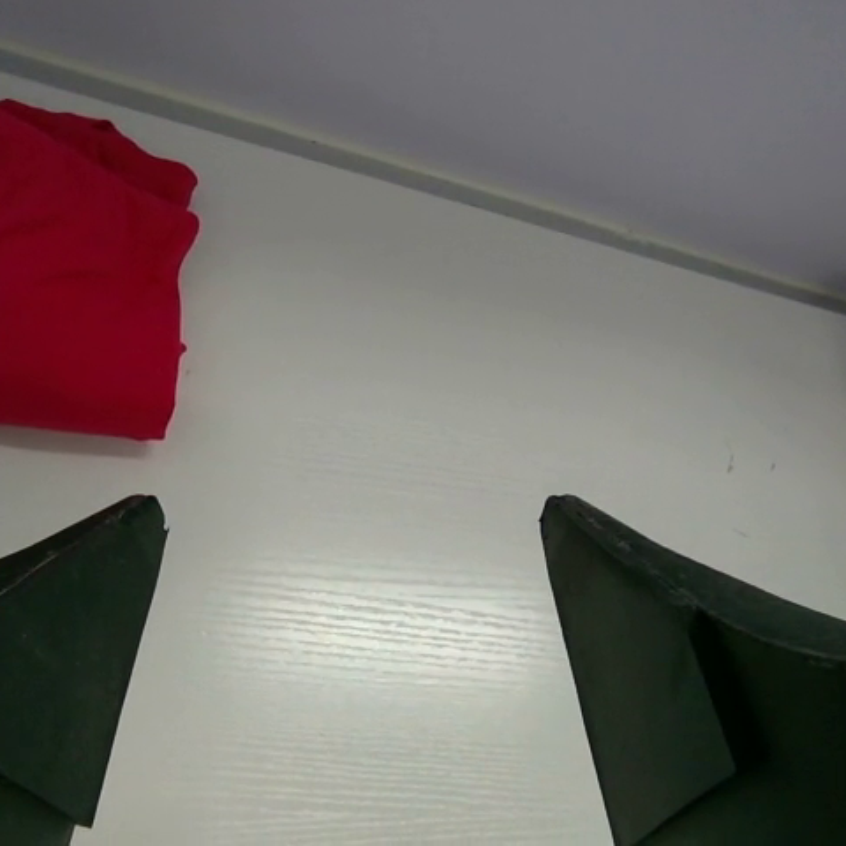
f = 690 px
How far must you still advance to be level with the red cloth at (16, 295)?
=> 16.5 centimetres.
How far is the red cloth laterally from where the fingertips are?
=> Left: 15.8 centimetres.
